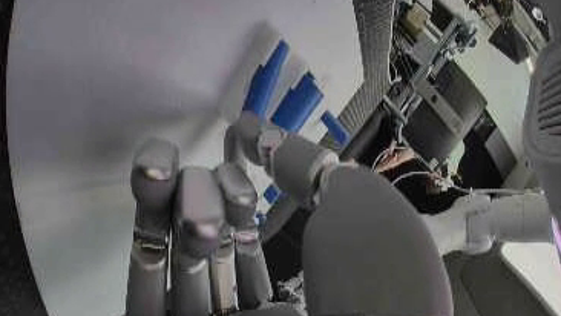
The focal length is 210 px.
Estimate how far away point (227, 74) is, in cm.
11.5
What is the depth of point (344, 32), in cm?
17.1
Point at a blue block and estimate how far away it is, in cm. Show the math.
Pixel: (301, 102)
Edge pixels: (287, 95), (311, 111)
Span in pixels = sqrt((311 - 287)**2 + (111 - 95)**2) = 29 px
Physical span ~ 2.1 cm
Depth = focal length * physical span / span in pixels = 210 * 2.1 / 29 = 15.2 cm
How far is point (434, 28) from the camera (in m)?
1.006
